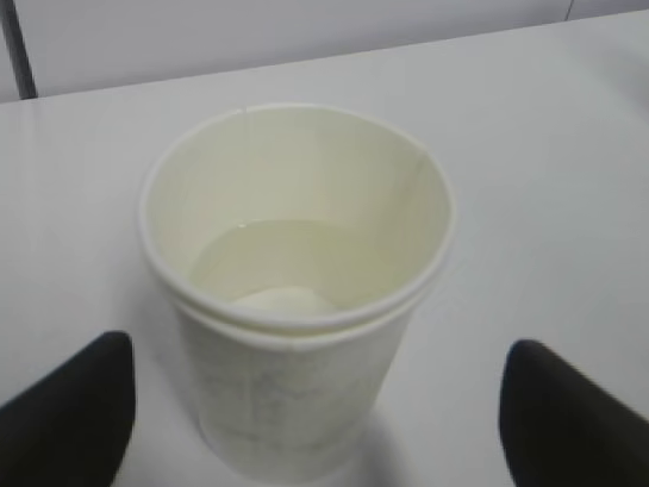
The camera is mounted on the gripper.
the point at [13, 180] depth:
10.0 inches
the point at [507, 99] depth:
13.5 inches
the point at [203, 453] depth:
6.7 inches
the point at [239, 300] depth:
7.9 inches
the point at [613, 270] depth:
9.5 inches
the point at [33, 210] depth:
9.5 inches
